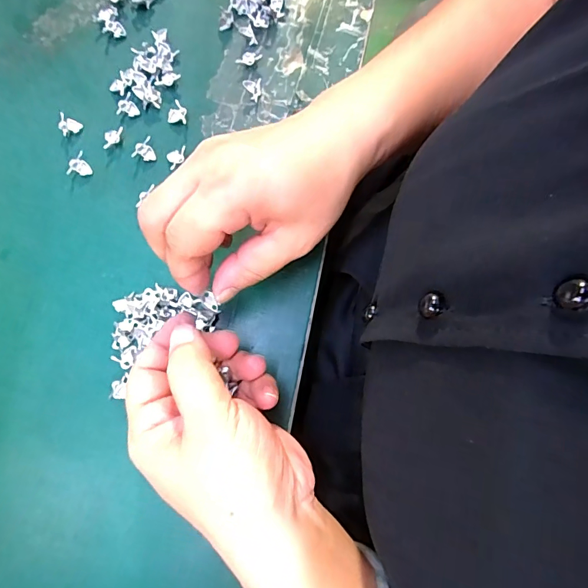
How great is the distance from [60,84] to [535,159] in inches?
12.07

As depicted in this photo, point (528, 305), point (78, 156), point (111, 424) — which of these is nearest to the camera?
point (528, 305)

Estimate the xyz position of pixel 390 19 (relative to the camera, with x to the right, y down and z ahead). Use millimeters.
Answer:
(265, -757, 1128)

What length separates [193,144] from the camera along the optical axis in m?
0.278

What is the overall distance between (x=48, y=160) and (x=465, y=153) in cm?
26.5

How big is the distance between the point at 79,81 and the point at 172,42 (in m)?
0.071

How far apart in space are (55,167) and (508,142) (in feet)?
0.895

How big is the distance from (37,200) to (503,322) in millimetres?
286

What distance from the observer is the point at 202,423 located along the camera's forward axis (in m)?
0.168

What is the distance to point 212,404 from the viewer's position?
6.64 inches

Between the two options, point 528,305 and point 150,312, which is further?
point 150,312

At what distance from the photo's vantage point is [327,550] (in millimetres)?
179

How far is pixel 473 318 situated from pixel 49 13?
36.0cm

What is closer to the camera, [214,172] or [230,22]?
[214,172]

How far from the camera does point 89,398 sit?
24.7cm

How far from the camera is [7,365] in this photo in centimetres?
25.1

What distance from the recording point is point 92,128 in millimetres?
280

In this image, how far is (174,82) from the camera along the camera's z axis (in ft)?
0.931

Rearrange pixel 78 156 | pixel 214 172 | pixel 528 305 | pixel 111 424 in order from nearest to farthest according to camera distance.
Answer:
pixel 528 305 < pixel 214 172 < pixel 111 424 < pixel 78 156

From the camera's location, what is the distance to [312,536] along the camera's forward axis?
0.576ft

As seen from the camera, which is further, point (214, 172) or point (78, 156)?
point (78, 156)

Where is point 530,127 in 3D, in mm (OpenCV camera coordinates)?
(88, -62, 153)

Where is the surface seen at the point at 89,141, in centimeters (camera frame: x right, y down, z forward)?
(-14.0, -10.4, 27.7)
